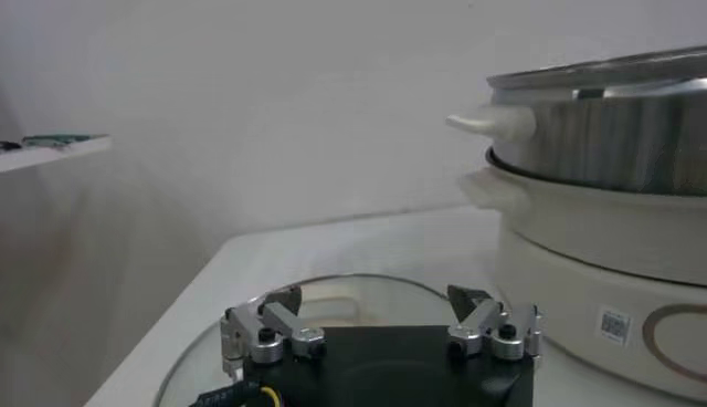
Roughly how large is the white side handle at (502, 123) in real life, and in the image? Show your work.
Physical size: about 7.3 cm
Edge pixels: (446, 123), (535, 123)
Size in the image = 535 - 446 = 89 px
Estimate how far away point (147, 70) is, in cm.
62.3
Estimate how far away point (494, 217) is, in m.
0.587
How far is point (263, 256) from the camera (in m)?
0.594
